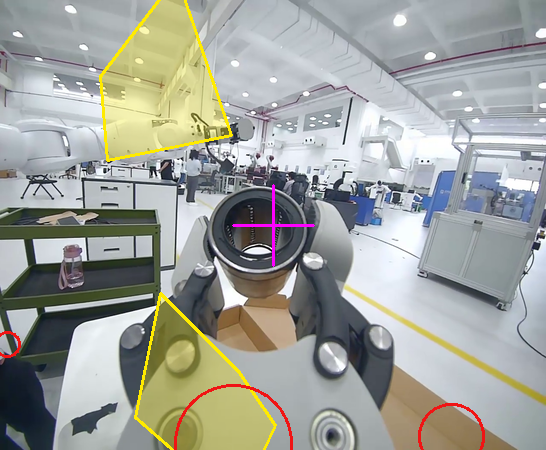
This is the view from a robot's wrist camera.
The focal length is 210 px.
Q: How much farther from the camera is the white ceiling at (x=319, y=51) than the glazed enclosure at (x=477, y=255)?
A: Approx. 6.0 ft.
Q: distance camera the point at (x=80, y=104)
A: Approx. 19.4 ft.
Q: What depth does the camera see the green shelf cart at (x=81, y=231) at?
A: Approx. 2.7 ft.
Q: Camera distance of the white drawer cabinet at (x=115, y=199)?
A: Approx. 5.2 ft.
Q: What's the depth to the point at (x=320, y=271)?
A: Approx. 0.3 ft.
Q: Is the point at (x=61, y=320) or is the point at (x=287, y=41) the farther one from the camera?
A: The point at (x=287, y=41).
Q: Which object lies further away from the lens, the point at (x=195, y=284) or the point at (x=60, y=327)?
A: The point at (x=60, y=327).
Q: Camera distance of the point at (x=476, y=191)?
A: Approx. 6.6 ft.
